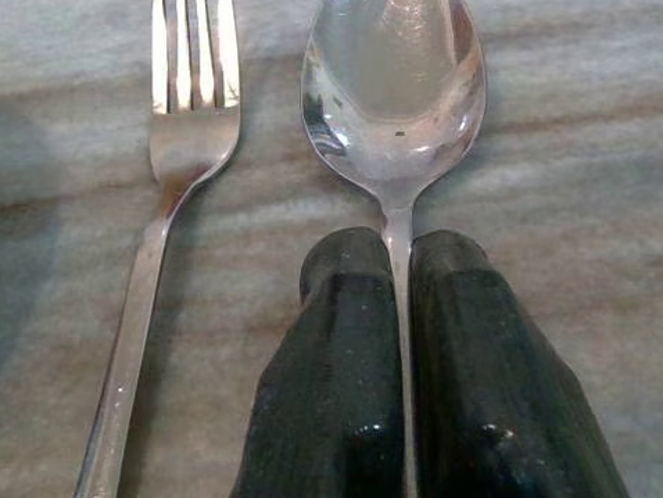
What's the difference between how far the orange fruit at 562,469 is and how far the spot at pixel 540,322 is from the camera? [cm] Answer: The camera can't see the orange fruit from here.
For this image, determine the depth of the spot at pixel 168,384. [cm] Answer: 9.5 centimetres
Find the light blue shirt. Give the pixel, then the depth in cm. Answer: There isn't a light blue shirt in this view.
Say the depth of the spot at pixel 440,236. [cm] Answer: 10.1 centimetres
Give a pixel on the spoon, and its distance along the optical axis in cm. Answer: 393,60, 12.5 centimetres
